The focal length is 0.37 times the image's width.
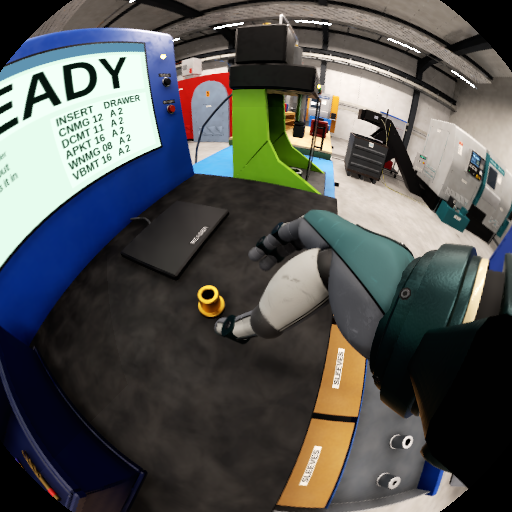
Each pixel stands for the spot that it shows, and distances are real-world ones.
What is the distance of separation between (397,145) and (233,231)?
205.81 inches

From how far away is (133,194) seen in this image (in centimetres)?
38.1

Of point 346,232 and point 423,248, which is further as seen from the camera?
point 423,248

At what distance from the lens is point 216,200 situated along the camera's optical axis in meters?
0.459

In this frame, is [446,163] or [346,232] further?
[446,163]

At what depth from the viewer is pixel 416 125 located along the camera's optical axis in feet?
20.545

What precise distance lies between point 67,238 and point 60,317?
15.1cm

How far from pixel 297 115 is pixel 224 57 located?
12994mm

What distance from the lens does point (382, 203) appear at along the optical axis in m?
3.080

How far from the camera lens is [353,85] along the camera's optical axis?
252.46 inches

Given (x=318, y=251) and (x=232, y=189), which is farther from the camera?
(x=232, y=189)

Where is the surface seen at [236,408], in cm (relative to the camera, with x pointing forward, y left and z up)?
(16.2, 2.2, -16.8)

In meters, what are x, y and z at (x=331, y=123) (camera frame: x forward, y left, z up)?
(6.947, -3.558, 6.244)

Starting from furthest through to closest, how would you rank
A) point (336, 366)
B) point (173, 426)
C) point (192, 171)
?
point (192, 171) > point (336, 366) > point (173, 426)

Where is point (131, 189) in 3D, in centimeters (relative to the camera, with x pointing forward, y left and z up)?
(37.1, 30.1, 16.1)

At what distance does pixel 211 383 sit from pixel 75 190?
40.4 cm

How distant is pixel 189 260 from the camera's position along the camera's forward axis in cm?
30.1

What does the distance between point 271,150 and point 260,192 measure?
19.7cm

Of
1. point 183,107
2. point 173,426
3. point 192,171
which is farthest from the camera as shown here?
point 183,107

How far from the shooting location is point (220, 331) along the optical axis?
0.138 m

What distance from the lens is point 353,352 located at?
1.051 feet

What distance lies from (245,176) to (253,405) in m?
0.683

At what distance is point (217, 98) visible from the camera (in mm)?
4681
